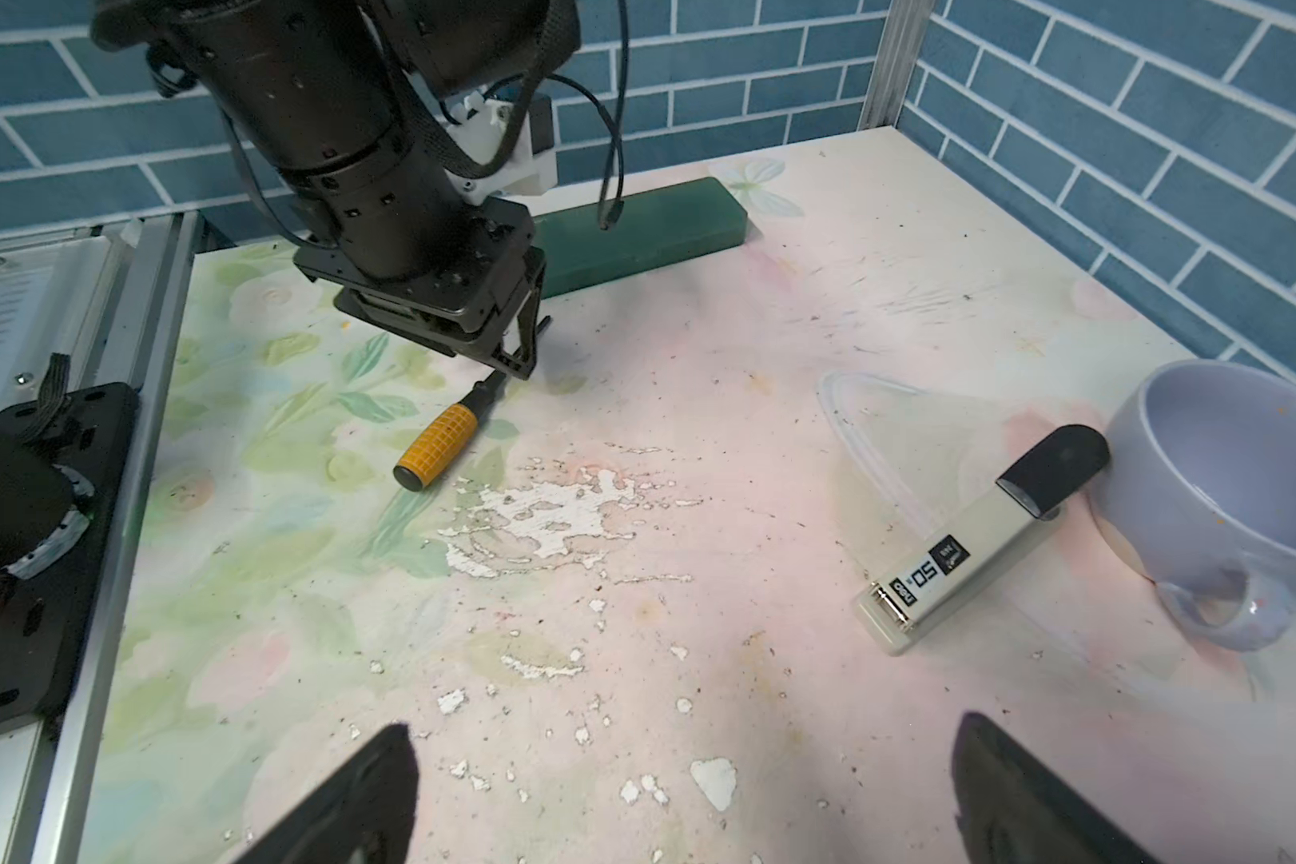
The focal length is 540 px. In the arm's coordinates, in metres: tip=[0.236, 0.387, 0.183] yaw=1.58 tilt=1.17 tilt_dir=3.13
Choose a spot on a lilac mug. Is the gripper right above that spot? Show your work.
Lilac mug: pixel (1256, 499)
Where the gripper would land: (650, 844)
Offset right in the image ≈ 0.334 m
Offset up in the image ≈ 0.141 m
Image right, in the arm's axes = (cos(yaw), sin(yaw)) = (cos(1.58), sin(1.58)) = (-0.009, 1.000)
Image up, in the arm's axes = (-sin(yaw), cos(yaw)) = (-1.000, -0.009)
Move = offset right * image right + offset up * image up = 0.334 * (-0.009, 1.000) + 0.141 * (-1.000, -0.009) = (-0.144, 0.333) m
Goal = tip + move = (0.236, 0.387) + (-0.144, 0.333) = (0.092, 0.720) m
Distance to move = sqrt((-0.144)^2 + 0.333^2) = 0.363 m
Lined up (within 0.02 m)? 0.363 >= 0.02, so no
